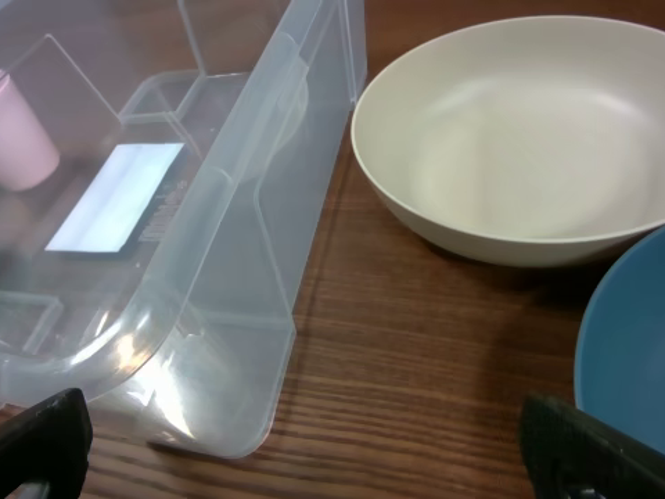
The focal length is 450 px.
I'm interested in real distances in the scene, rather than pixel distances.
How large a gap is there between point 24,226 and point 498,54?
395 mm

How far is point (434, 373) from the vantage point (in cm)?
22.0

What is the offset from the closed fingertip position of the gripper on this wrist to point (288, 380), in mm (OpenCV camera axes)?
(-19, 33, 136)

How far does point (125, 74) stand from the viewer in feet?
1.442

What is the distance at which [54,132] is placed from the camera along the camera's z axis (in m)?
0.386

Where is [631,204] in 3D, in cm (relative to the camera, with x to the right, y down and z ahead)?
(17.1, -2.6, 26.2)

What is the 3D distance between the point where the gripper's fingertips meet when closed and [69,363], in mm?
70

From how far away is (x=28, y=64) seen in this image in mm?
352

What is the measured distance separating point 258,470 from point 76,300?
0.584 feet

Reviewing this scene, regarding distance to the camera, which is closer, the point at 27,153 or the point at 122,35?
the point at 27,153

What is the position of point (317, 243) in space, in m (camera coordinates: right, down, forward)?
(-0.009, -0.004, 0.286)

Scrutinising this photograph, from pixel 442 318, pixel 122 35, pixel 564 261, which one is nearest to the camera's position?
pixel 564 261

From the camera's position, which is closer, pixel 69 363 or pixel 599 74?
pixel 69 363

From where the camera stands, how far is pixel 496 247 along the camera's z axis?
0.214 m

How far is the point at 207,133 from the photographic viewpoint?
39.0 cm

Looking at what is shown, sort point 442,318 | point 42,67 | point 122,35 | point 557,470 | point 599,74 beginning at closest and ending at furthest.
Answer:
point 557,470, point 442,318, point 599,74, point 42,67, point 122,35

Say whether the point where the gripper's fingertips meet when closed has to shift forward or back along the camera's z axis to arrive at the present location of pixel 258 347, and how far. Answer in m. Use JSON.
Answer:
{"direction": "forward", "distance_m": 0.111}

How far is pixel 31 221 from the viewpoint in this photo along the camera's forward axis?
1.186ft

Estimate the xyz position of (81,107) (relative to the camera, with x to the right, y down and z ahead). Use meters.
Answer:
(-0.231, -0.131, 0.402)

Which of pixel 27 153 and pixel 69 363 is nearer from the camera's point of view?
pixel 69 363

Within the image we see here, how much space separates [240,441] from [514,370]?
0.131 m

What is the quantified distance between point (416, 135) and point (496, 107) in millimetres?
65

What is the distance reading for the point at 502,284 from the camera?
9.60 inches

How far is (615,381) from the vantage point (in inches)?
7.52

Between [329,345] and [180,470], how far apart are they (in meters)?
0.094

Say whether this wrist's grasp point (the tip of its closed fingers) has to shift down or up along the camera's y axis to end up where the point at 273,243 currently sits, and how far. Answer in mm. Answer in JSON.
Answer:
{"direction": "up", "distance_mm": 37}

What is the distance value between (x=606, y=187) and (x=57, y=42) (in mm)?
433
